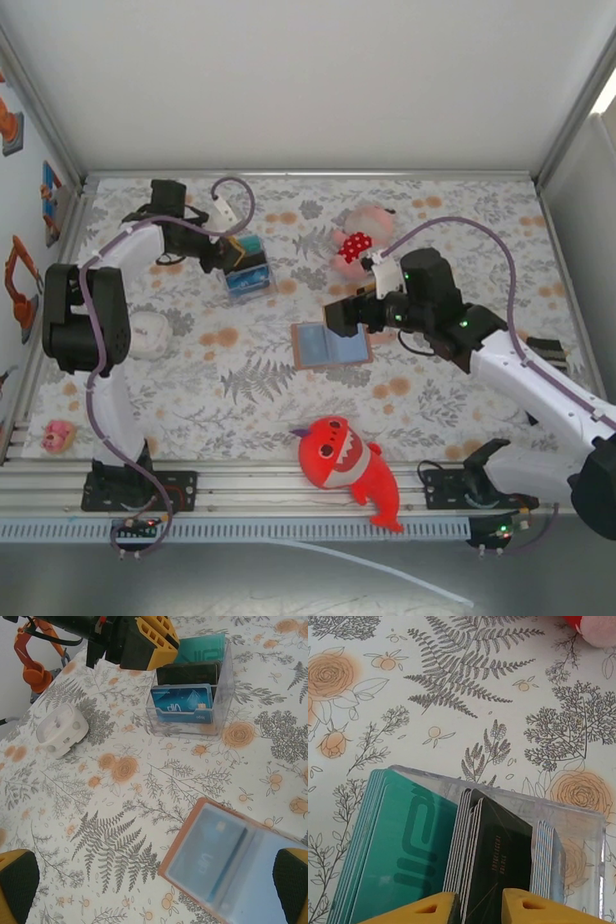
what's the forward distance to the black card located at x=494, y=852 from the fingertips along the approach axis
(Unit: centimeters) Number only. 4.2
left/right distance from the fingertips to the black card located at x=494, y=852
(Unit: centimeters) 0.6 to the right
